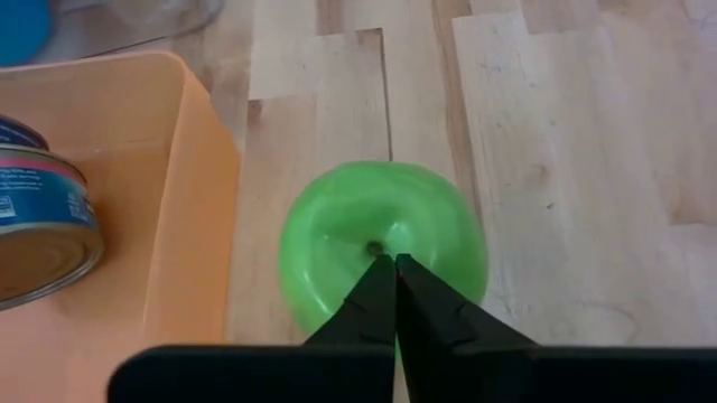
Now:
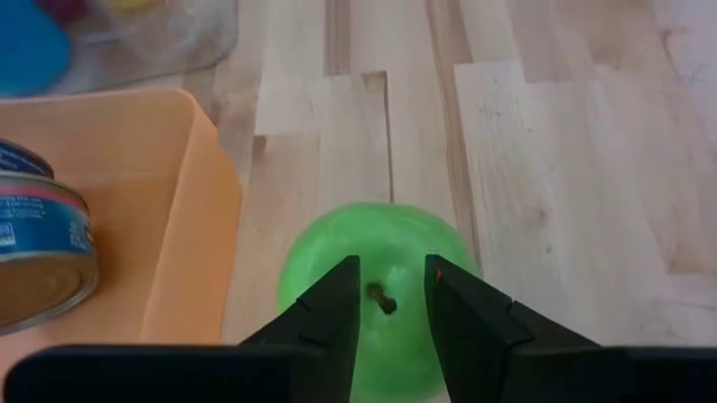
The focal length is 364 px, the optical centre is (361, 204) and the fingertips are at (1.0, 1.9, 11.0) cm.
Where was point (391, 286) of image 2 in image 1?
[391, 243]
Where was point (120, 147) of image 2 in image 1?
[112, 116]
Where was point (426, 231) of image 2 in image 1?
[426, 189]
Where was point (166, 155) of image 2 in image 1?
[159, 123]
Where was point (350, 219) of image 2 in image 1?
[349, 179]
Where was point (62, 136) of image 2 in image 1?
[52, 106]
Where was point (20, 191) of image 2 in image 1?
[15, 164]
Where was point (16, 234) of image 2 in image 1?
[14, 206]
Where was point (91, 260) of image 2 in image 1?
[93, 231]
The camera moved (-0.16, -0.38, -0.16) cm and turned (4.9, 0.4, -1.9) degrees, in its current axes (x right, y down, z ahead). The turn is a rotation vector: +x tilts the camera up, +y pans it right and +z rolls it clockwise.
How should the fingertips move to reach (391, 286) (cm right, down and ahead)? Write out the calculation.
Same point in image 1: (391, 243)
Lens distortion: small, but the point shifts too little to triangulate reliably
Estimated depth: about 11.6 cm
Right of the camera = (x - centre x) * depth / focal length = (391 - 361) * 11.6 / 364 = 1.0 cm
Down from the camera = (y - centre y) * depth / focal length = (286 - 204) * 11.6 / 364 = 2.6 cm
From the fingertips = (right, down, depth) - fingertips = (1.0, 2.6, 11.6) - (1.0, 1.9, 11.0) = (0.0, 0.7, 0.6) cm
If I closed now, would that point be between the fingertips? yes
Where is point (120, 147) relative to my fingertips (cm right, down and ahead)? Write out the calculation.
Same point in image 1: (112, 116)
Lens distortion: small
With the camera's turn undone = (112, 116) rotated by (-4.9, -0.4, 1.9) degrees = (115, 140)
Parallax in y = 140 - 147 = -7 px, too small to triangulate
Estimated depth: about 20.4 cm
Right of the camera: about -13.7 cm
Down from the camera: about -3.3 cm
From the fingertips = (right, down, depth) - fingertips = (-13.7, -3.3, 20.4) - (1.0, 1.9, 11.0) = (-14.7, -5.2, 9.4) cm
If I closed now, would that point be between the fingertips? no
